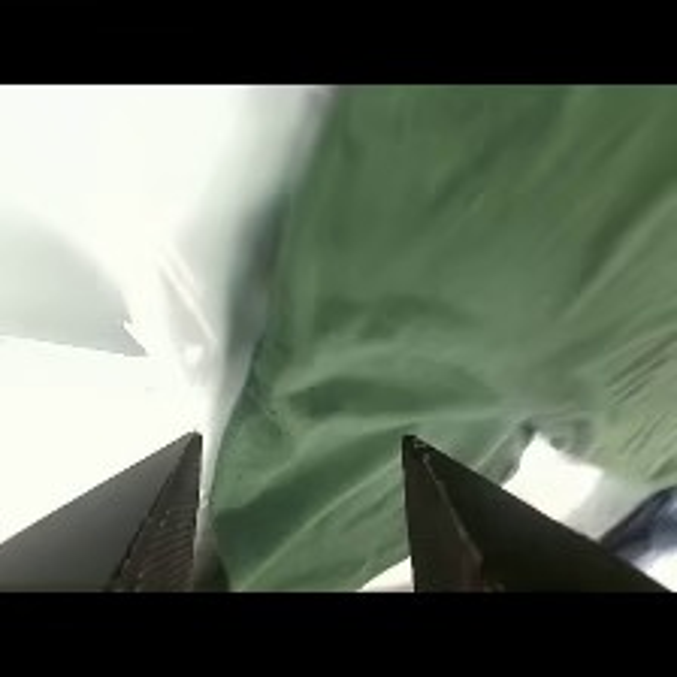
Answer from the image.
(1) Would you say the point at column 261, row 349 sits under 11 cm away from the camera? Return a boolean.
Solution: false
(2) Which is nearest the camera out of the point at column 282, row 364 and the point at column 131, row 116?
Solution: the point at column 131, row 116
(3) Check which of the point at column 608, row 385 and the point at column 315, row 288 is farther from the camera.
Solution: the point at column 608, row 385
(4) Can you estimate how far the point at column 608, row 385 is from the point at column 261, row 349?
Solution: 26.1 cm
